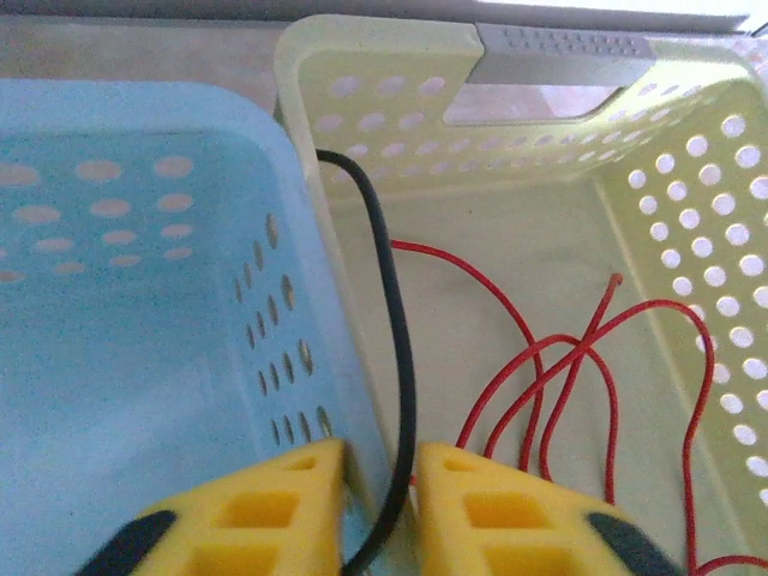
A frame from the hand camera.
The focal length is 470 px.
### Find the distance between the pale yellow basket at pixel 396,84 and the camera. [centimeters] Round it. Format: JSON
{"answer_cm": 14}

### Compute the x-y correction (gripper frame, no approach) needed to point the gripper at the pale yellow basket at pixel 396,84. [centimeters] Round it. Format: JSON Positive means right and down.
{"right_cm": 0, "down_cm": -7}

### Sideways, where's the blue basket at pixel 144,300 compared to the fingertips, in centimeters? Round it. Format: JSON Positive means right.
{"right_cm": -8}

### After a 20 cm push forward along its pointing axis, is the end effector still shy of the blue basket at pixel 144,300? Format: JSON
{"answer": false}

